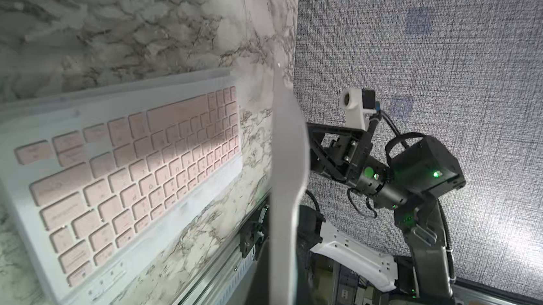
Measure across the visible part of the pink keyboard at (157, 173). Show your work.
Actual span ~ 23.5 cm
Edge pixels: (41, 218), (239, 143)
Span in the image = sqrt((239 - 41)**2 + (218 - 143)**2) = 212 px
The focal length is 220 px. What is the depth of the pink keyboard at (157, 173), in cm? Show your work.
Depth = focal length * actual span / span in the image = 220 * 23.5 / 212 = 24.4 cm
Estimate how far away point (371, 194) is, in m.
0.319
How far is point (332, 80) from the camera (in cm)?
74.0
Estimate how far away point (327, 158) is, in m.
0.268
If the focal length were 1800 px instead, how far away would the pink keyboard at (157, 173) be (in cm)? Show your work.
Depth = focal length * actual span / span in the image = 1800 * 23.5 / 212 = 199.5 cm
